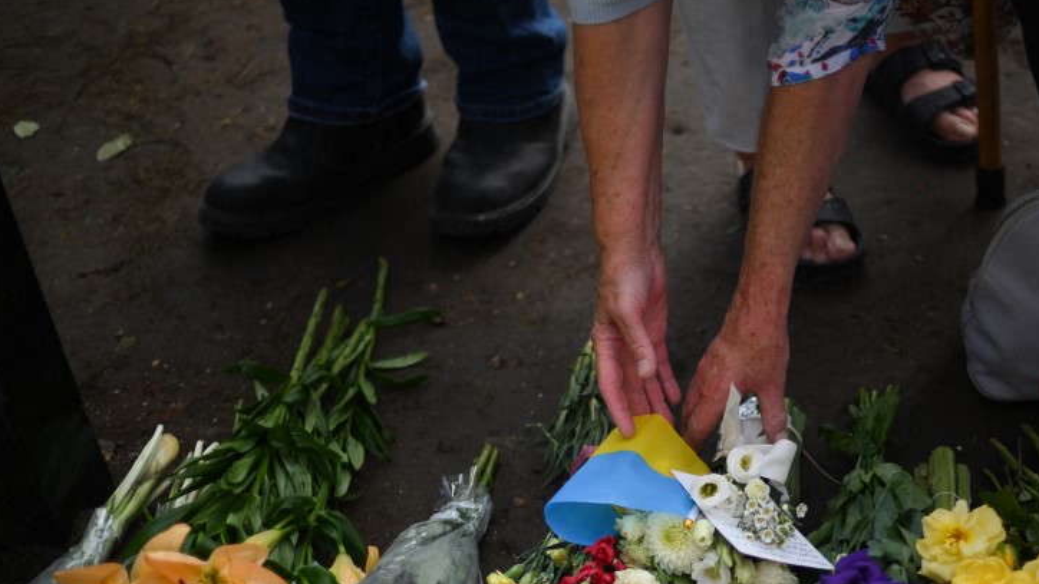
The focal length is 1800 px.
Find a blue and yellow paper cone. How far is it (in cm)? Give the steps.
Pixel: (623, 481)
Edge pixels: (548, 527), (686, 444)
Apparent size = √((686 - 548)² + (527 - 444)²) = 161 px
Physical size ≈ 14.2 cm
Distance from the camera = focal length × physical size / apparent size = 1800 × 14.2 / 161 = 158.8 cm
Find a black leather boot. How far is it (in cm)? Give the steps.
Pixel: (312, 172)
Edge pixels: (200, 220), (429, 122)
Apparent size = √((429 - 200)² + (220 - 122)²) = 249 px
Physical size ≈ 29.4 cm
Distance from the camera = focal length × physical size / apparent size = 1800 × 29.4 / 249 = 212.5 cm
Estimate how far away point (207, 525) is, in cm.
162.6
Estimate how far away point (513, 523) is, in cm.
177.7
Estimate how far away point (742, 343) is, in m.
1.611
